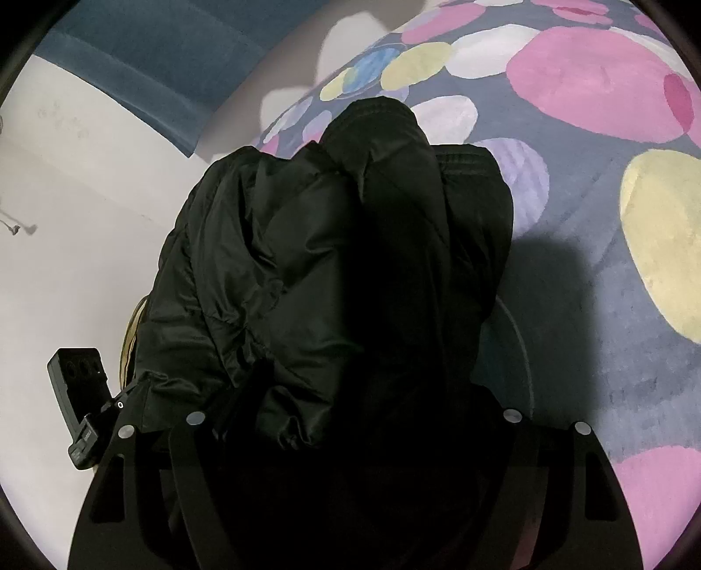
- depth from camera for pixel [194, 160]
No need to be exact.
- around 68 centimetres
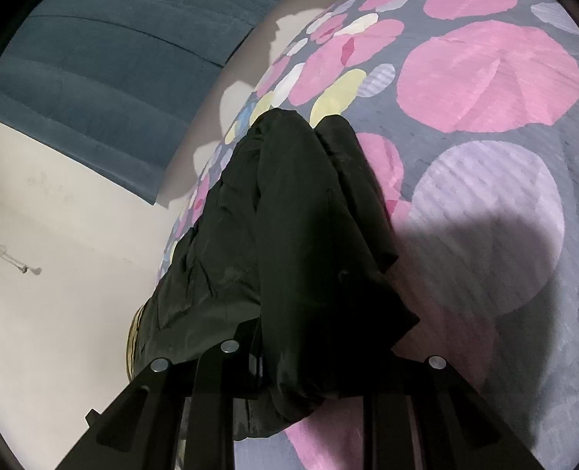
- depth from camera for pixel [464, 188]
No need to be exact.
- around 8 centimetres
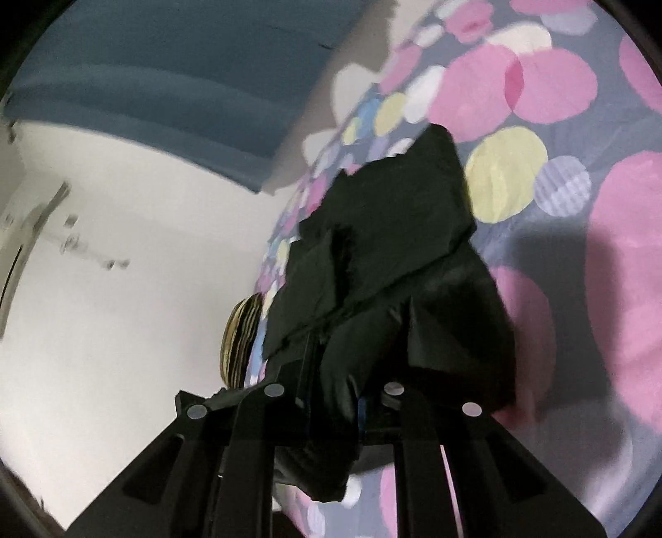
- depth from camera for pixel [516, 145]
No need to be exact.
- around 14 centimetres
